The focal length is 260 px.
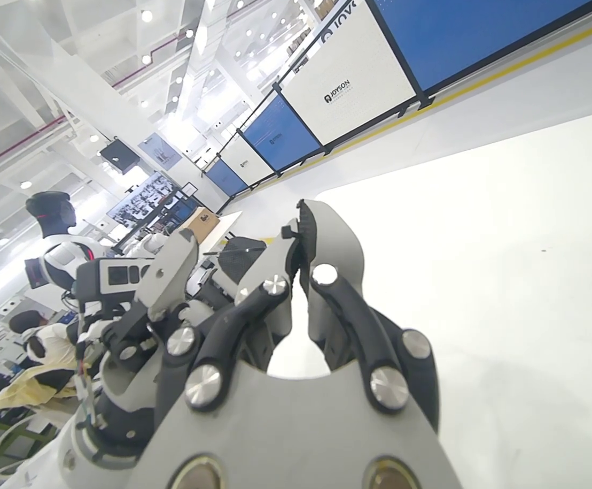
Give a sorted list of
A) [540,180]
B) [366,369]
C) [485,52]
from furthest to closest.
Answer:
[485,52]
[540,180]
[366,369]

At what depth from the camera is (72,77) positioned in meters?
4.213

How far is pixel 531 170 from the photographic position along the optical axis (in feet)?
0.967

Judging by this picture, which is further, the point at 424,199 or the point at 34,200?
the point at 34,200

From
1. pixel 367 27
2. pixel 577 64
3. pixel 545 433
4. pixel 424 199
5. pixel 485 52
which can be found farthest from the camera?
pixel 367 27

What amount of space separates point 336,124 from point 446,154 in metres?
1.574

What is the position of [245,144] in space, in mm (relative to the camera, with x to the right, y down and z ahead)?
(-788, -1670, 3896)

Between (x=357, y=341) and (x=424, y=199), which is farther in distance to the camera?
(x=424, y=199)

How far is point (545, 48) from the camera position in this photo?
1354 mm

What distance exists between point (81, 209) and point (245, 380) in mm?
6772

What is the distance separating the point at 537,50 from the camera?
1.405 metres

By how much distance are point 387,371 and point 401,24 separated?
2.512m

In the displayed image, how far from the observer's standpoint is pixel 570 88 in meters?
1.085

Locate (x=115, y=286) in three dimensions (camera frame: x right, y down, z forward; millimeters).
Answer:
(-157, 36, 221)

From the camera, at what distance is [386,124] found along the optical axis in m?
2.331

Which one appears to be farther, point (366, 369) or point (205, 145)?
point (205, 145)

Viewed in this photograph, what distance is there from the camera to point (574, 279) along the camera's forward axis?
0.677 ft

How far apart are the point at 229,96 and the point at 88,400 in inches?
251.80

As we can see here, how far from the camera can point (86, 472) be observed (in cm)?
18.3

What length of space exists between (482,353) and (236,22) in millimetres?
6990

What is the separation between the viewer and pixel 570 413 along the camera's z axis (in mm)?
167

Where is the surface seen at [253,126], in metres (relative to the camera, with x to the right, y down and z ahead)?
(-0.591, -1.770, 3.468)

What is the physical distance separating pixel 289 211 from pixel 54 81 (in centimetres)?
501.5
